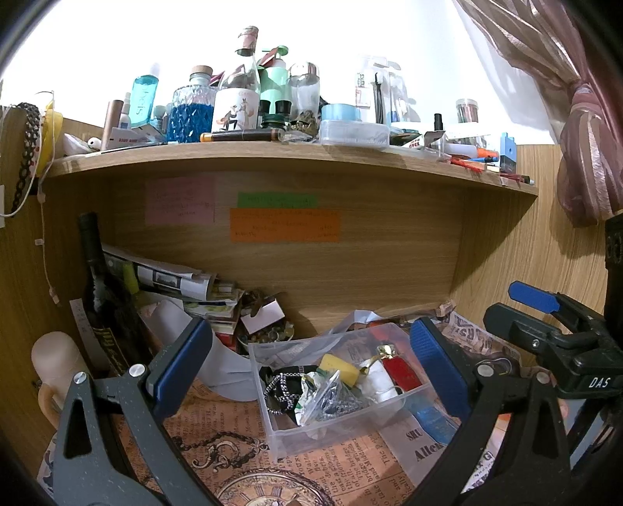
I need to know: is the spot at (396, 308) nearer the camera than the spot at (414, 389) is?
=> no
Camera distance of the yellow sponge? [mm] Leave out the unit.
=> 273
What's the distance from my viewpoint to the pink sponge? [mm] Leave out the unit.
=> pink sponge not visible
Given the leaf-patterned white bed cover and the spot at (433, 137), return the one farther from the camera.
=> not found
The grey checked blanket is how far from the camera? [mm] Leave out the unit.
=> not in frame
